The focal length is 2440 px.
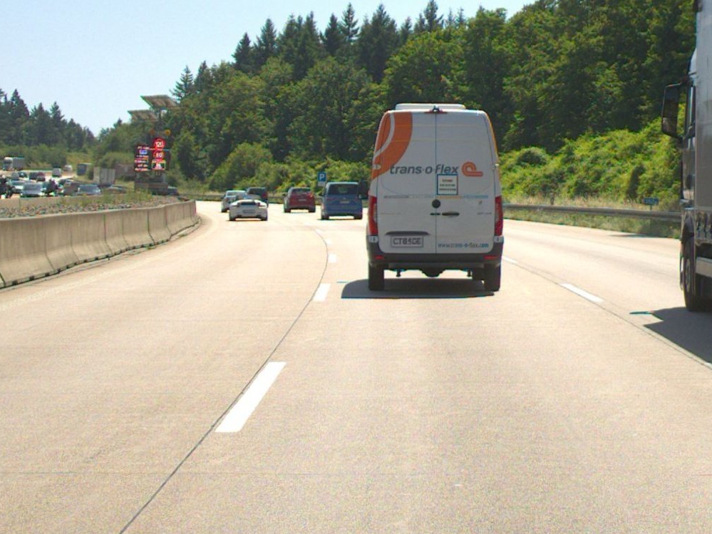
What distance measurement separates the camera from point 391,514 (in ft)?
38.3

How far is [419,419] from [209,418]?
1.42m

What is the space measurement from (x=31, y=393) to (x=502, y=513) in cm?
748

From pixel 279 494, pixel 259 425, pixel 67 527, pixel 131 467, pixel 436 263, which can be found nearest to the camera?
pixel 67 527

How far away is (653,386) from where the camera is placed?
19.4 meters

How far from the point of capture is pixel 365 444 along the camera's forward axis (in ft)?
48.8

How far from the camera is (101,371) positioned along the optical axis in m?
20.4

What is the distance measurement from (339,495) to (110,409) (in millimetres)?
5030

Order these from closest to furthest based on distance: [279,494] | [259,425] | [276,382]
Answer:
[279,494], [259,425], [276,382]

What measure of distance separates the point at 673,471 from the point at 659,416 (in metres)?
3.28

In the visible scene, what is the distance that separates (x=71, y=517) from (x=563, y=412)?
20.1ft

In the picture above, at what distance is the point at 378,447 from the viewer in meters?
14.8

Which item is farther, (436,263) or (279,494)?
(436,263)

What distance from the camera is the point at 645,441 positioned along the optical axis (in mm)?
15145

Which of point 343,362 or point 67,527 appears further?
point 343,362

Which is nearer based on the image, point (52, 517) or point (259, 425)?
point (52, 517)

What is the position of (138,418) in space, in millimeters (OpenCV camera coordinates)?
(-1461, 1009, 16520)

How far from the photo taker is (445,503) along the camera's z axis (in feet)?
39.7

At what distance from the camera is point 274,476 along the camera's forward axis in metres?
13.2

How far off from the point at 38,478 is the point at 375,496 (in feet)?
6.23

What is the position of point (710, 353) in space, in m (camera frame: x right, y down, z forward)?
(3.37, 0.82, 23.07)

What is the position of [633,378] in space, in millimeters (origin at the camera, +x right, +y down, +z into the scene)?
(2268, 907, 19906)

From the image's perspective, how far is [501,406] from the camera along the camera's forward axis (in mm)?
17473
